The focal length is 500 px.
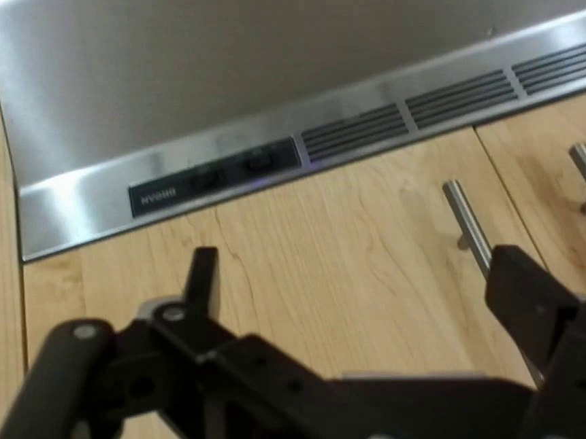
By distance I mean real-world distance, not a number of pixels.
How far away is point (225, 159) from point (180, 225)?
0.225ft

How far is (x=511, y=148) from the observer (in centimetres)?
39.4

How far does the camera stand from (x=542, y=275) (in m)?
0.140

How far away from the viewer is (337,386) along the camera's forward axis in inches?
3.70

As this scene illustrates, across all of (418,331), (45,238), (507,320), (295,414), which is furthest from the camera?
(45,238)

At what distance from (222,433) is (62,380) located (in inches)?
1.27

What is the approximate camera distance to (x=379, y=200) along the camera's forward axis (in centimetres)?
38.6

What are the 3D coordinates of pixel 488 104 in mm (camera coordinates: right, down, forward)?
(157, -93, 412)

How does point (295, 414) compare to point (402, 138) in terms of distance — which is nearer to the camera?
point (295, 414)

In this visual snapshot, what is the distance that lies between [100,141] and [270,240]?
6.60 inches

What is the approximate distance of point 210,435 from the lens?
0.323ft

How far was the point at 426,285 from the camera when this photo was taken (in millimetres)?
352

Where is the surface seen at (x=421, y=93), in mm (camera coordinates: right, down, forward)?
(107, -106, 424)

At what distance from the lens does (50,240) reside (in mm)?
396

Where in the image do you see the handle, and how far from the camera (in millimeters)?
(464, 217), 354 millimeters

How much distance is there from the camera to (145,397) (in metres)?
0.113

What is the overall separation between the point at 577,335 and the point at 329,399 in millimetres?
58

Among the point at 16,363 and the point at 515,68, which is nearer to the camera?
the point at 16,363
